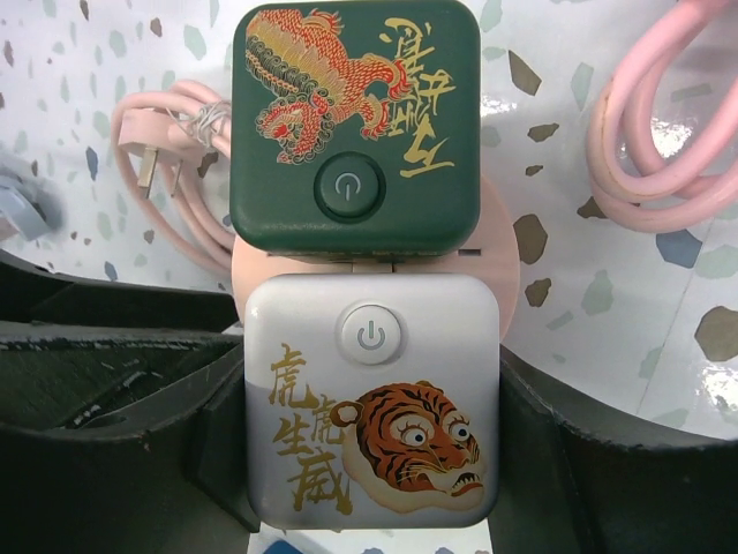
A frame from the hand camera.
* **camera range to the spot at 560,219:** 16.8 centimeters
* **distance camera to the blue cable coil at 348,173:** not in frame
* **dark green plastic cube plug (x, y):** 355,127
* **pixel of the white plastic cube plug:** 371,346
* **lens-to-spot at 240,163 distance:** 9.8 centimeters
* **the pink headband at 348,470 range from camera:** not found
